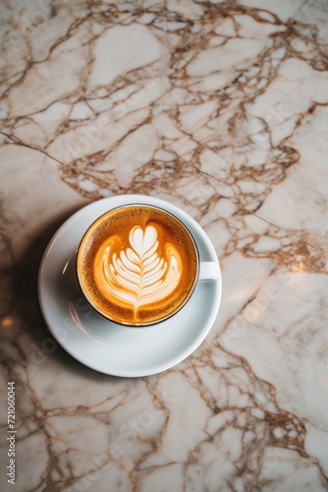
[INFO] distance from the coffee cup near x=140, y=263 to the white ceramic cup near x=109, y=294: 34 mm.
[INFO] the white ceramic cup near x=109, y=294 range from camera: 494 mm.
[INFO] the coffee cup near x=140, y=263 depth: 502 mm.
[INFO] viewer distance to the saucer near x=105, y=333: 519 mm.
[INFO] line length the spot at x=233, y=267 to the saucer near x=105, y=333: 126 mm.
[INFO] the spot at x=168, y=387 range from camera: 538 mm.
